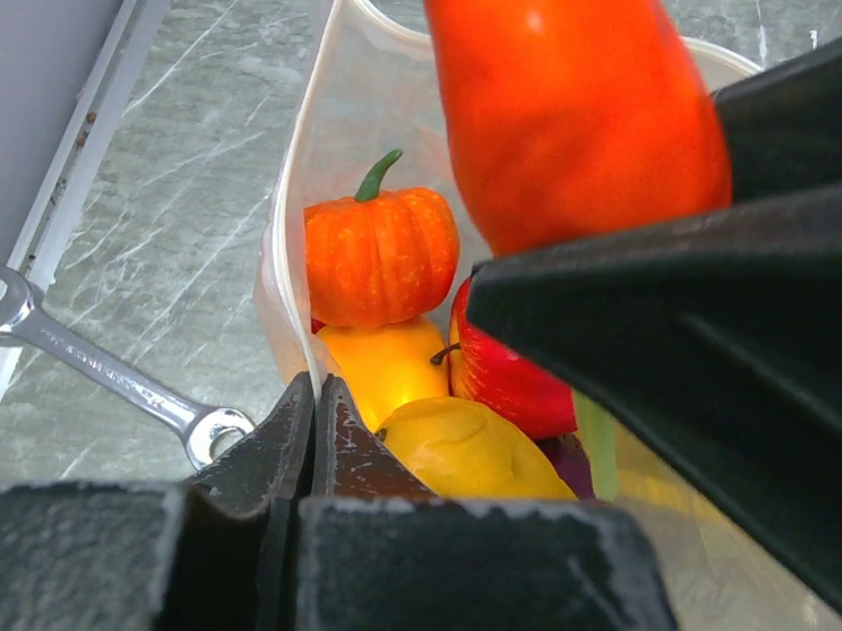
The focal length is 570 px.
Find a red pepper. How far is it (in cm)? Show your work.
Pixel: (584, 128)
Edge pixels: (449, 131), (698, 77)
Span in pixels = √((698 − 449)² + (131 − 77)²) = 255 px
Real span ≈ 3.6 cm
Distance = focal length × real span ÷ span in pixels = 570 × 3.6 ÷ 255 = 8.0 cm
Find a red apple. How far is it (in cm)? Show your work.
Pixel: (498, 378)
Edge pixels: (450, 325), (553, 435)
Span in pixels = √((553 − 450)² + (435 − 325)²) = 151 px
Real span ≈ 5.9 cm
Distance = focal length × real span ÷ span in pixels = 570 × 5.9 ÷ 151 = 22.3 cm
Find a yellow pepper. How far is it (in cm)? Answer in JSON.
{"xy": [382, 355], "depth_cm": 24.4}
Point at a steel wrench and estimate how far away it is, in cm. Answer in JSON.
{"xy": [17, 319], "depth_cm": 36.7}
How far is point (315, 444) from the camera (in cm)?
9.8
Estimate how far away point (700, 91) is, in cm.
8.3
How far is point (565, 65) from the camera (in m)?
0.075
